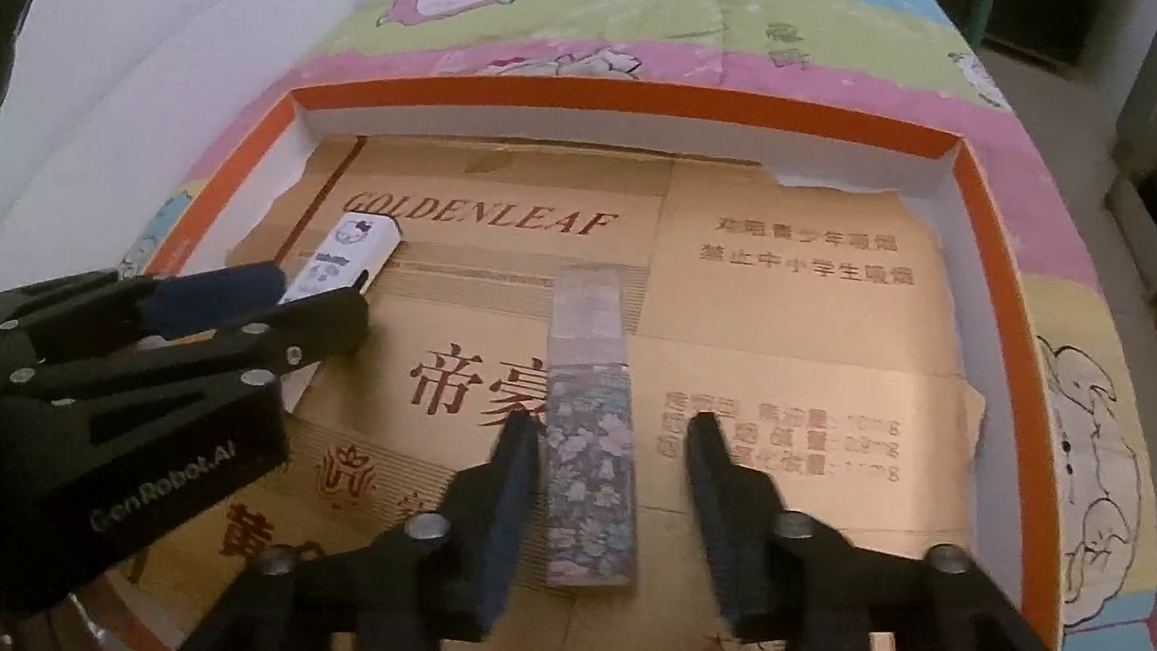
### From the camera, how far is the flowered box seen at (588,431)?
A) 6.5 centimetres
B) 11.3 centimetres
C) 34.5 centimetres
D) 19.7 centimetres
B

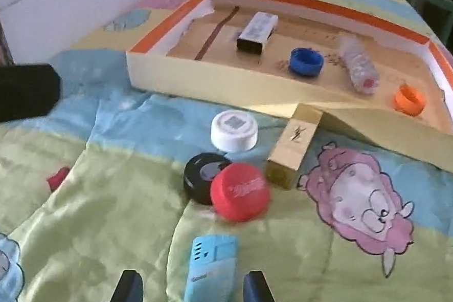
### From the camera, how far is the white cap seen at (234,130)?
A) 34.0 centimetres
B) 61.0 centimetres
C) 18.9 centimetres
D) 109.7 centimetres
C

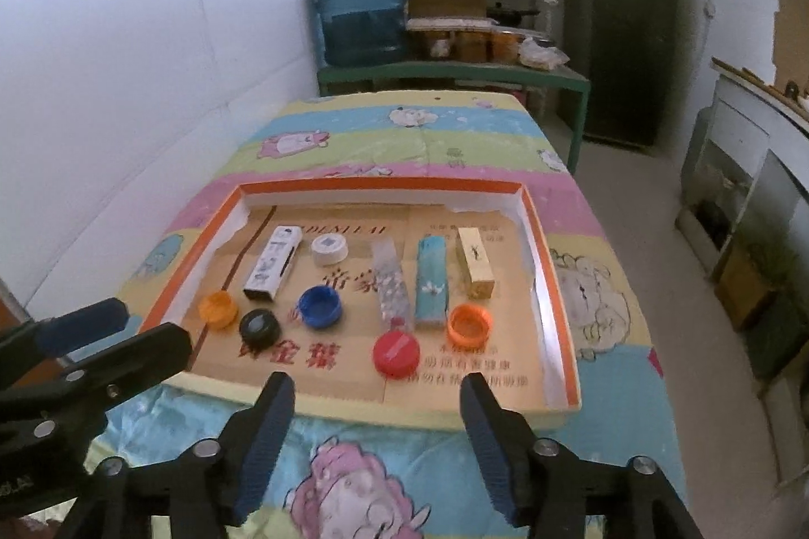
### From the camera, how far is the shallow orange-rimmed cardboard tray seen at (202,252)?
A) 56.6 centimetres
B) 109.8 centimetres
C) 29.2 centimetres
C

